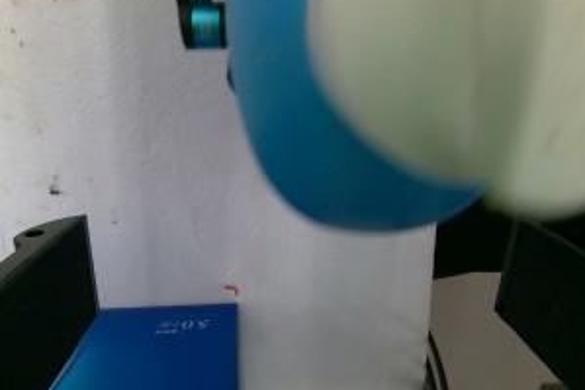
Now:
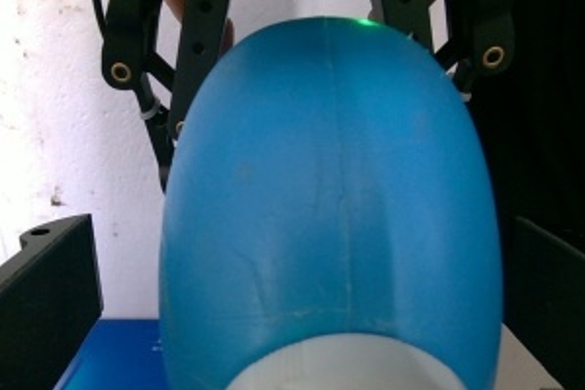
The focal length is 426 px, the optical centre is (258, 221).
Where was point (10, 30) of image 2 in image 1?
[6, 20]
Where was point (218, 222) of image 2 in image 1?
moved
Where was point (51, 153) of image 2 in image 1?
[49, 142]
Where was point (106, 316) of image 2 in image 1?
[108, 307]
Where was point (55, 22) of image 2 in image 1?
[50, 11]
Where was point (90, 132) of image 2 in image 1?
[88, 119]
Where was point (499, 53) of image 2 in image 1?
moved
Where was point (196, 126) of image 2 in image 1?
moved
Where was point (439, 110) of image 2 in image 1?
moved
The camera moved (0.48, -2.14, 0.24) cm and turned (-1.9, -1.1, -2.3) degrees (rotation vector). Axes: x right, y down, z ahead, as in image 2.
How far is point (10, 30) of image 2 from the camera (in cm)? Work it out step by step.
Match in image 1: (6, 20)
Lens distortion: small
Without the rotation = (6, 20) rotated by (1.9, 1.1, 2.3) degrees = (21, -5)
Parallax in y = -5 - 30 = -35 px
Pixels from centre = -5 - 221 = -226 px
Depth = (focal length × move down - pixels from centre × move ahead) / parallax = (426 × (-2.14) - (-226) × 0.24) / (-35) = (-911.64 - (-54.24)) / (-35) = -857.4 / (-35) = 24.5 cm
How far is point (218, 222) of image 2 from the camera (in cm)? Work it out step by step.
Match in image 1: it moved, so can't triangulate
Depth ≈ 6.2 cm
